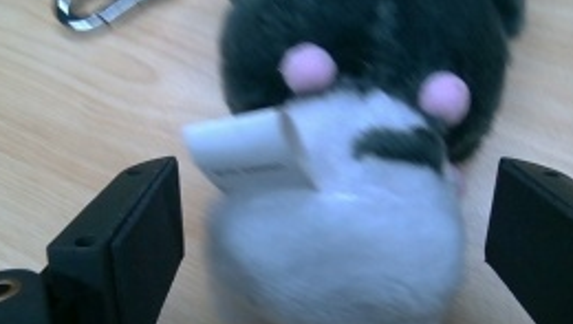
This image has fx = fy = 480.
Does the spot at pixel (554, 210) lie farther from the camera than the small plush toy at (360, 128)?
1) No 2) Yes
1
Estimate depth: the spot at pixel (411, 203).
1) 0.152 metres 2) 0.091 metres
2
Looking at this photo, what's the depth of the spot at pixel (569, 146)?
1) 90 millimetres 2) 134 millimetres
2
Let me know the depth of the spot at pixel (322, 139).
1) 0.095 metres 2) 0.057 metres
1
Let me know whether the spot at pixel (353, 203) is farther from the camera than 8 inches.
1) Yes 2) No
2
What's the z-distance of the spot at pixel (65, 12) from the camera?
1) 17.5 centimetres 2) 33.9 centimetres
1
